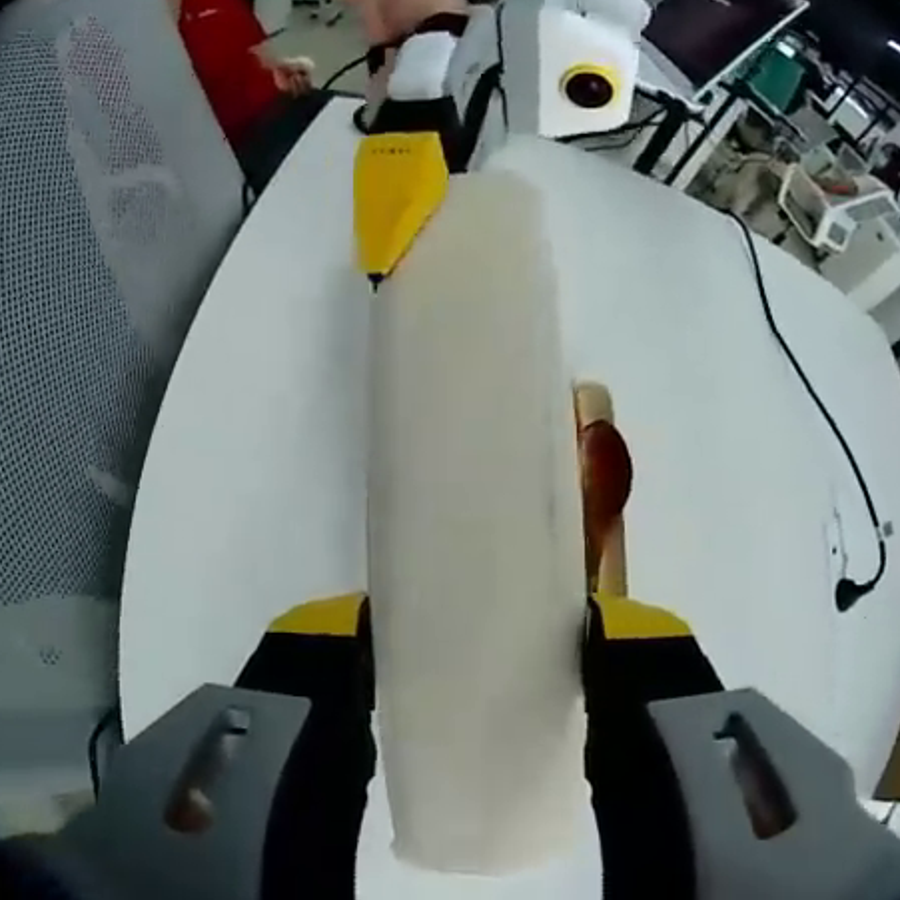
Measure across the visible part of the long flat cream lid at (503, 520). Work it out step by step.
Physical span ≈ 5.3 cm
Edges: (369, 527), (582, 517)
Span in pixels = √((582 − 369)² + (527 − 517)²) = 213 px
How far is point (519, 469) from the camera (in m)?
0.10
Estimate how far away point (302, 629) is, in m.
0.08
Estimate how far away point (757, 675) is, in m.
0.23
